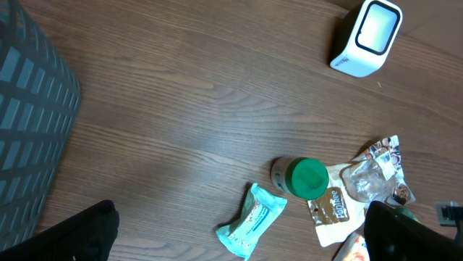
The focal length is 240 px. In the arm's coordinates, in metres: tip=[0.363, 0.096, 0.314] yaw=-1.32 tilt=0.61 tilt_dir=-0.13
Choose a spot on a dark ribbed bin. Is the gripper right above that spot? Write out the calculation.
Dark ribbed bin: pixel (39, 83)
Where the gripper would land: (185, 168)
Gap right in the picture: about -0.159 m
Gap up in the picture: about 0.094 m
Picture right, in the arm's axes = (cos(yaw), sin(yaw)) = (cos(-1.32), sin(-1.32)) = (0.248, -0.969)
Picture up, in the arm's axes = (-sin(yaw), cos(yaw)) = (0.969, 0.248)
Move = gap right * picture right + gap up * picture up = -0.159 * (0.248, -0.969) + 0.094 * (0.969, 0.248) = (0.052, 0.177) m
Target = tip + move = (0.363, 0.096) + (0.052, 0.177) = (0.415, 0.273) m
Distance to move = sqrt(0.052^2 + 0.177^2) = 0.184 m
Lined up (within 0.02 m)? 0.184 >= 0.02, so no
